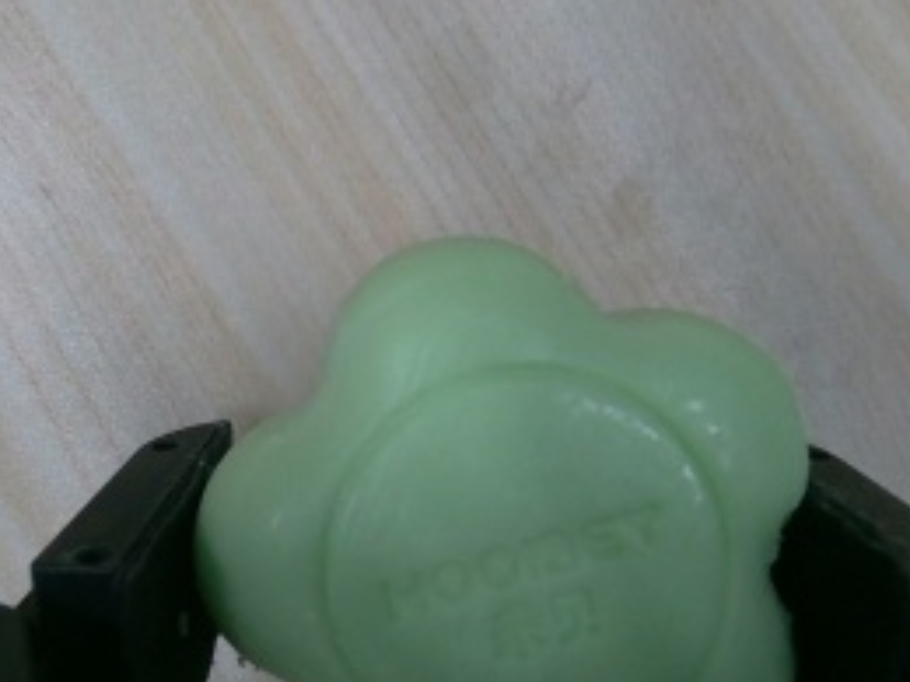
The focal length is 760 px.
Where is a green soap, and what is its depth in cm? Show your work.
Pixel: (488, 529)
Edges: (202, 519), (771, 559)
Size in pixels = sqrt((771 - 202)^2 + (559 - 519)^2) = 570 px
True size: about 5.1 cm
Distance from the camera = focal length * true size / size in pixels = 760 * 5.1 / 570 = 6.8 cm
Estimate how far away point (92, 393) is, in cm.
10.7
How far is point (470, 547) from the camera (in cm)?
6.2
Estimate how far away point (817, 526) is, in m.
0.074
